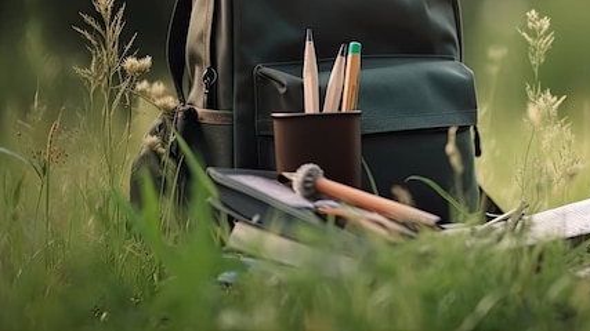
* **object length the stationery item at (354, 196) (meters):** 0.15
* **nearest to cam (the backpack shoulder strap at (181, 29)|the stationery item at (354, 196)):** stationery item
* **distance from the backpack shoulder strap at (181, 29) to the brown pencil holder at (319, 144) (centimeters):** 39
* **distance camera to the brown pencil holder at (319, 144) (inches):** 65
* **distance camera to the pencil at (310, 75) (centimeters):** 170
